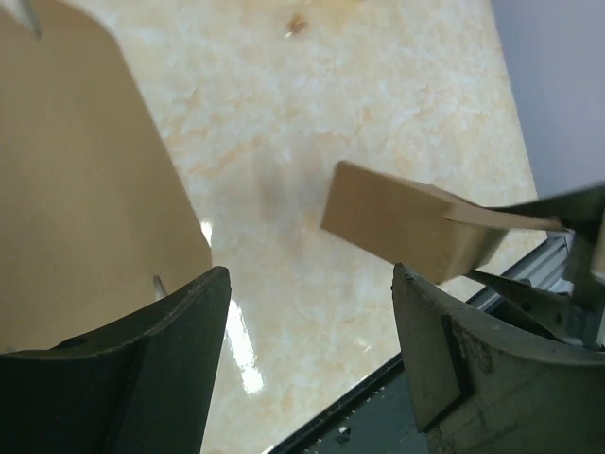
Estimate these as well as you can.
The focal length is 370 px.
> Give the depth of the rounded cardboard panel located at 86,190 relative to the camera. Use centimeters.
24.8 centimeters from the camera.
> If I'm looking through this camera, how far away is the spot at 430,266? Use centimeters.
Roughly 23.0 centimeters.
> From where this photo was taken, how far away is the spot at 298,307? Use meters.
0.349 meters.
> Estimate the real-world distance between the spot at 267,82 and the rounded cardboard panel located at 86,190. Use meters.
0.194 meters or so.
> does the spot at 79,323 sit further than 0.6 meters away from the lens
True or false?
False.
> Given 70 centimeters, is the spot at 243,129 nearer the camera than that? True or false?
True.
